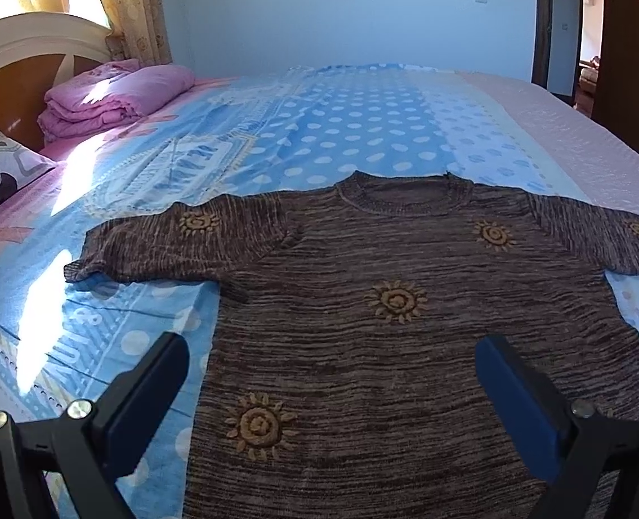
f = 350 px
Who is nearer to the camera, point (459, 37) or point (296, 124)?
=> Point (296, 124) sits closer.
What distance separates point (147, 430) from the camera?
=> Close to 0.08 m.
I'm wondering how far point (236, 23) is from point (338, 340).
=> Around 2.44 m, point to point.
